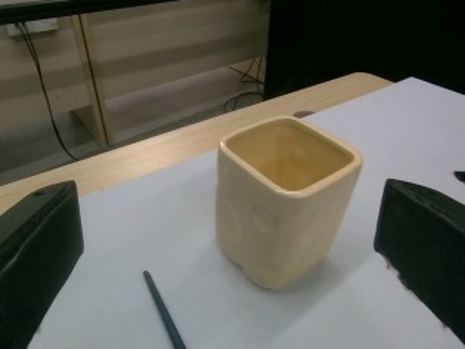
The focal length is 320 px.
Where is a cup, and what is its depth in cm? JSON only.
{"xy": [285, 197], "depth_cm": 19.4}
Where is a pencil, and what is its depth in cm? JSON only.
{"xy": [169, 326], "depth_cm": 24.0}
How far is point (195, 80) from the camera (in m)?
1.979
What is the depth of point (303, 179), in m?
0.283
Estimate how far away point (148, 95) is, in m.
1.799
